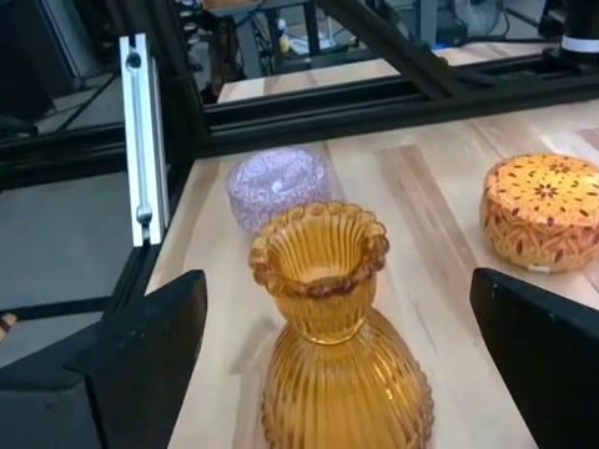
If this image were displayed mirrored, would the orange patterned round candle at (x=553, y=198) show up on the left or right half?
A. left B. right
A
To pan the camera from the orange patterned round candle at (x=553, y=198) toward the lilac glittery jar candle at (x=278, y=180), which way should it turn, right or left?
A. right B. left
B
